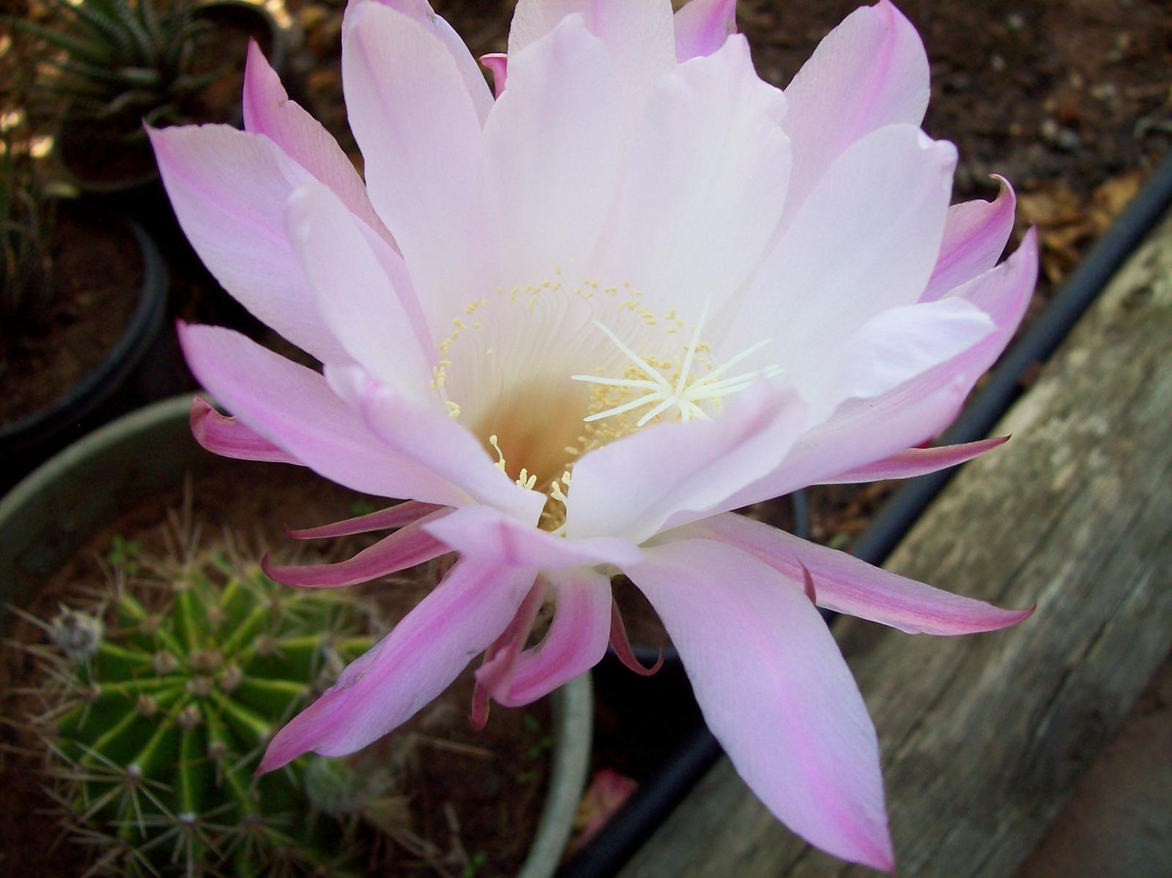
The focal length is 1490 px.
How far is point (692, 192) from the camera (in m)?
0.187
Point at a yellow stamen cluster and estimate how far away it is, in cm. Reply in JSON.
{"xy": [605, 393], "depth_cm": 21.3}
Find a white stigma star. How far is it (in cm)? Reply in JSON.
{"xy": [681, 388], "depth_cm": 19.6}
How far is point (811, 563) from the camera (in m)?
0.171
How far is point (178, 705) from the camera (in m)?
0.229
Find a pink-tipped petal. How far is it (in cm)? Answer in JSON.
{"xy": [855, 581], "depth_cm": 16.9}
